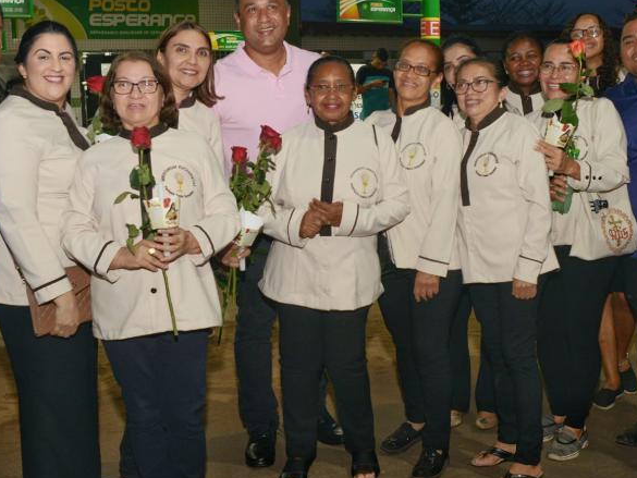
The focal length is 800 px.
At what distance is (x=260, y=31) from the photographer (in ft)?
12.9

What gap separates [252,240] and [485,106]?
4.07 feet

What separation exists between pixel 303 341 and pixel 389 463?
2.91 feet

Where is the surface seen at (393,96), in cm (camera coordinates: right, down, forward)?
(47, -89, 495)

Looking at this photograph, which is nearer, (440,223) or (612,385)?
(440,223)

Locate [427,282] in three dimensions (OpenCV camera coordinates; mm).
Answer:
(495, 197, 3633)

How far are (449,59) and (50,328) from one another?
2.49 metres

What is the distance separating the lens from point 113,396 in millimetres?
5117

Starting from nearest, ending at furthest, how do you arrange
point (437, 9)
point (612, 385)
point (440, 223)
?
1. point (440, 223)
2. point (612, 385)
3. point (437, 9)

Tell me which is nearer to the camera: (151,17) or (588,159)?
(588,159)

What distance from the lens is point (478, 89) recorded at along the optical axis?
366 centimetres

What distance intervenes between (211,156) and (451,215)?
111 cm

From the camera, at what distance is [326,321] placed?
12.0 ft

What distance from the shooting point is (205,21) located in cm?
2205

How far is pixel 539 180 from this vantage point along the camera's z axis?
140 inches

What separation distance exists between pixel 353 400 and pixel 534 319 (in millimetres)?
911

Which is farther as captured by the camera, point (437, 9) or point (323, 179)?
point (437, 9)

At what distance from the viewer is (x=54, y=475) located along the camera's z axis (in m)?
3.33

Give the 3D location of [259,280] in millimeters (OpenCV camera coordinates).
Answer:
(-286, 202, 3991)

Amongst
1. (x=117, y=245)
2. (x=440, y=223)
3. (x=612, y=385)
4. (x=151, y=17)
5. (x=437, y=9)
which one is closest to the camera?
(x=117, y=245)

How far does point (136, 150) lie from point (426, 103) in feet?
4.91

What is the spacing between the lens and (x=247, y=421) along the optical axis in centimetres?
421

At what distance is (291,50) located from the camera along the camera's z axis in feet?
13.9
